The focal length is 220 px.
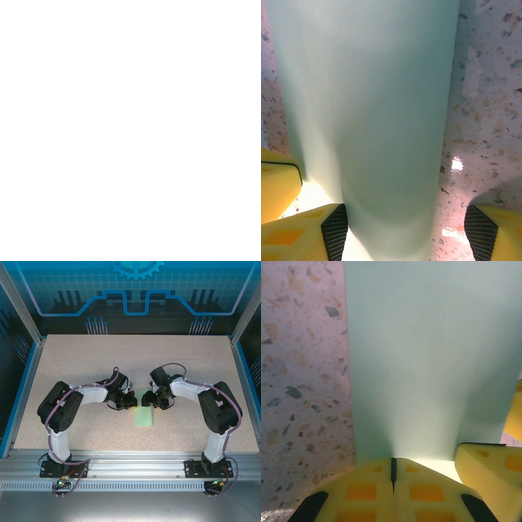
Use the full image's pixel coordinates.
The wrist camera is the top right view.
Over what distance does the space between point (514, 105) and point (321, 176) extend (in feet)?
0.289

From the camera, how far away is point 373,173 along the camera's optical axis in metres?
0.089

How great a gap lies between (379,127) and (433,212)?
0.155 ft

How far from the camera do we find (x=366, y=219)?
9.9cm

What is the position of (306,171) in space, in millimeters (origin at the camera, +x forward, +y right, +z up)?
(115, -43, -21)

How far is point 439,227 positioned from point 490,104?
0.061 meters

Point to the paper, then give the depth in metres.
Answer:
[365, 108], 0.081 metres

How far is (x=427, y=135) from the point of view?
79 mm

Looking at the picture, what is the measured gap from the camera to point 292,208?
0.477ft

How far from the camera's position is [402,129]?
79 mm

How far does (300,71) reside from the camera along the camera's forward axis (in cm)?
9.4

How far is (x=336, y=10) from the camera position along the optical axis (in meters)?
0.074

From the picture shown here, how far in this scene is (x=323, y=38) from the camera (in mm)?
80

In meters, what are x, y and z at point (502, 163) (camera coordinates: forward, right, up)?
(0.076, 0.040, -0.012)

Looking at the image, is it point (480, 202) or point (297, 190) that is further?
point (297, 190)

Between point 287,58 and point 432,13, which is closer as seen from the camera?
point 432,13

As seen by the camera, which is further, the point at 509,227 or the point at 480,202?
the point at 480,202

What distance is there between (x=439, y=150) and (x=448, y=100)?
0.020 metres
